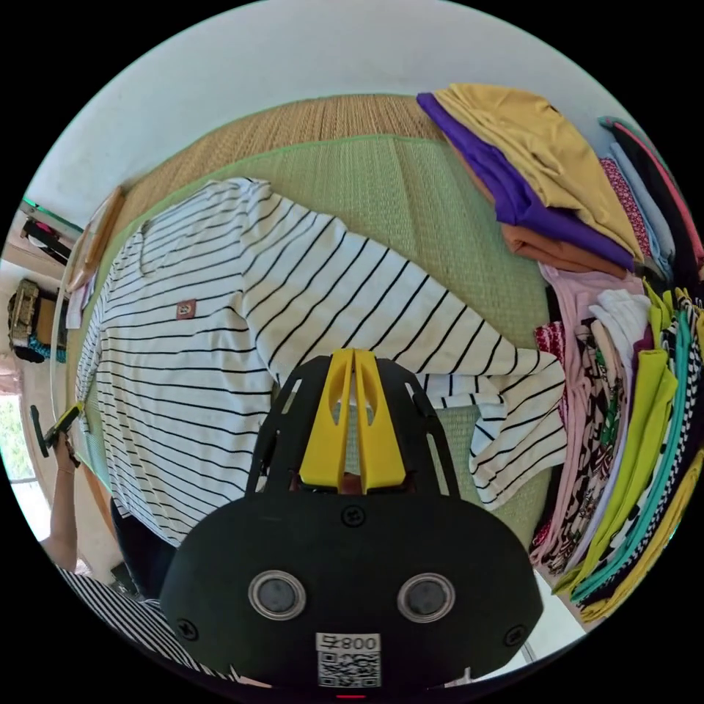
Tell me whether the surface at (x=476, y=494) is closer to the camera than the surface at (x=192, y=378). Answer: yes
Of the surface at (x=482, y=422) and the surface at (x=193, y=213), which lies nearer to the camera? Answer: the surface at (x=482, y=422)
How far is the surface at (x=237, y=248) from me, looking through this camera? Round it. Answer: 21 cm
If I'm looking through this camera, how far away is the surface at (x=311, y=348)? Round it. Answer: 19 cm
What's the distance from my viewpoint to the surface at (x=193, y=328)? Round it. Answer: 21 cm
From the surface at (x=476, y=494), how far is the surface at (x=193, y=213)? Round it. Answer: 56 cm
